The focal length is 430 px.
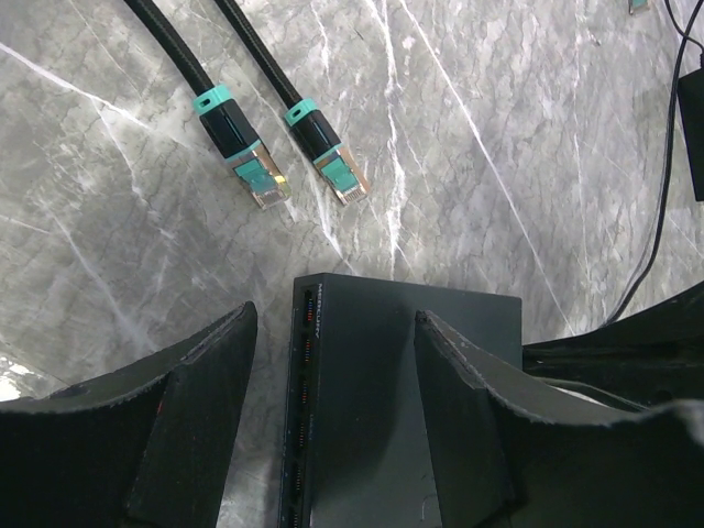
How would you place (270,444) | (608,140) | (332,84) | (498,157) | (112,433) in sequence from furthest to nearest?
(608,140) → (498,157) → (332,84) → (270,444) → (112,433)

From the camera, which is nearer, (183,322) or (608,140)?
(183,322)

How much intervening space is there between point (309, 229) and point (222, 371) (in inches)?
2.82

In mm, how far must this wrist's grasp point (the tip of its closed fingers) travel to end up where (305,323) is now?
10

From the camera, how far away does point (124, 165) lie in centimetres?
13.8

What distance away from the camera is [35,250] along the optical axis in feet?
0.407

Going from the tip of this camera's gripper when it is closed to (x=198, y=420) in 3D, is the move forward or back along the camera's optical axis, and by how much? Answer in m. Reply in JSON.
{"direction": "back", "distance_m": 0.051}

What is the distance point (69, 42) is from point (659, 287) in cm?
36.5

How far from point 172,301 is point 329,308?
0.052 m

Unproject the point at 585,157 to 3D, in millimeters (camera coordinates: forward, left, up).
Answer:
(275, -151, 70)

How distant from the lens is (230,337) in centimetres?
12.2

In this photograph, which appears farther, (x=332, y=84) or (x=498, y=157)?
(x=498, y=157)

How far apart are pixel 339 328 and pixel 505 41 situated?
204 millimetres

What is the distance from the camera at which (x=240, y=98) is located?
0.161 m

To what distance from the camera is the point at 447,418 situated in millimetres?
102

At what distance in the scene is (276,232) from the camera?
0.534 ft

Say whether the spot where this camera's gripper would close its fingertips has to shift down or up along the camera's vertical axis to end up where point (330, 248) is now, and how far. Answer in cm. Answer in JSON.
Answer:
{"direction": "up", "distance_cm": 2.5}

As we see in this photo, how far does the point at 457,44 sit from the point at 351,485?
214 millimetres

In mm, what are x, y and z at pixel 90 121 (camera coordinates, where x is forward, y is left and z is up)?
(135, 82, 46)

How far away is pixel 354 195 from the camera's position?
17.3 cm

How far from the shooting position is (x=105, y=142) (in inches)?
5.36

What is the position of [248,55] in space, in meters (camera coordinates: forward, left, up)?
(0.164, 0.039, 0.081)

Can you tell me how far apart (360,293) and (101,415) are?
0.320ft

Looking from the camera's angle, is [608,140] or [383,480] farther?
[608,140]

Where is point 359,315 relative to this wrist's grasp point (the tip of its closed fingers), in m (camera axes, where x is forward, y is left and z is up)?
(-0.001, -0.009, 0.001)

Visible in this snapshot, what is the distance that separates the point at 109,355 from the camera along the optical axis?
0.131 meters

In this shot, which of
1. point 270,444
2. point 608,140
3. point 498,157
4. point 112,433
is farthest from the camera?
point 608,140
